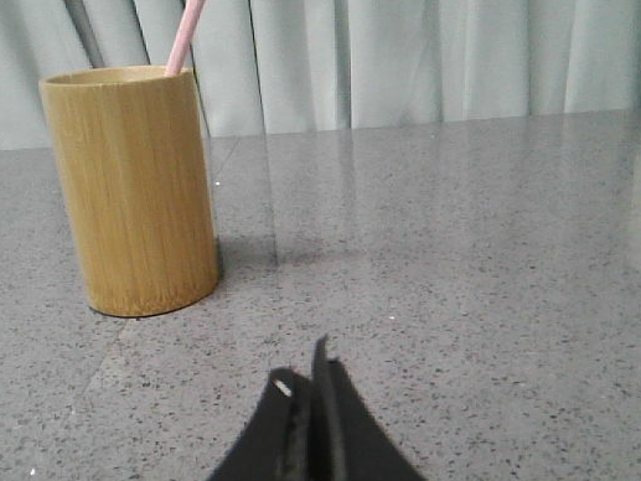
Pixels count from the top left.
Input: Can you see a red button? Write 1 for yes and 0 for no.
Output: 0
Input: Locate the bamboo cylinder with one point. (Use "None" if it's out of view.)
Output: x=137, y=187
